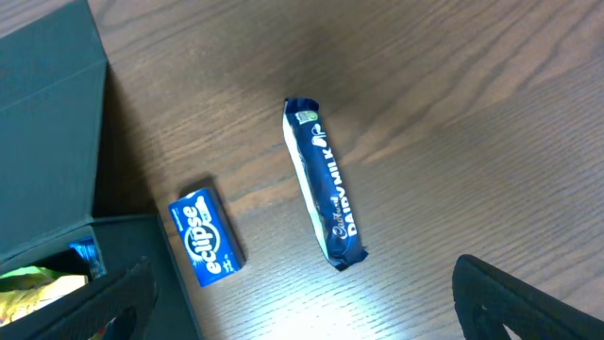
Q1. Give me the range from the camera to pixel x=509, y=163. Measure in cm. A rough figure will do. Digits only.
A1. 26

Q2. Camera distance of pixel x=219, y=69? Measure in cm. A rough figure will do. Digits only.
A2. 29

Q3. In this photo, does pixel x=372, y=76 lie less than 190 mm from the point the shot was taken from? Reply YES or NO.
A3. NO

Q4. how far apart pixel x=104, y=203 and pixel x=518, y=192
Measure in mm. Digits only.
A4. 379

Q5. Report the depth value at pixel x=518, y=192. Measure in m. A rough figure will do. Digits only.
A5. 0.25

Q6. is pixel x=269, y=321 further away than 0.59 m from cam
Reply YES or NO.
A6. NO

